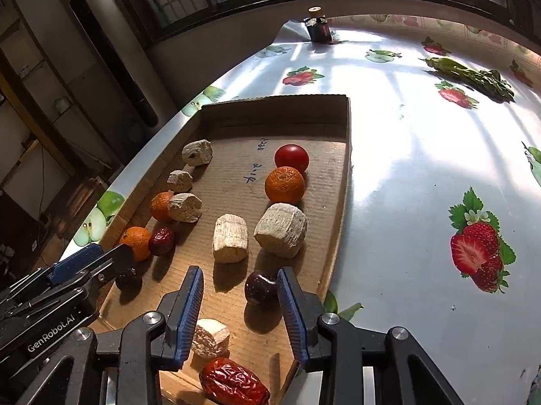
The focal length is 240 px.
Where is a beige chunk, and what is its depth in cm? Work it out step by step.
Location: (281, 227)
Endpoints: (270, 252), (293, 206)
Apparent span = sqrt((293 - 270)^2 + (252 - 206)^2) = 51 px
Actual span ≈ 3.6 cm
Distance = focal length * actual span / apparent span = 240 * 3.6 / 51 = 16.9 cm
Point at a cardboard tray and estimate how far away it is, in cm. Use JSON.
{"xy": [312, 121], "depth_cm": 25.5}
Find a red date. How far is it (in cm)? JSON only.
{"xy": [227, 383], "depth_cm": 10.6}
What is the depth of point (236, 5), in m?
1.07
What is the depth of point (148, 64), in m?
1.53
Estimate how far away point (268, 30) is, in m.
1.07
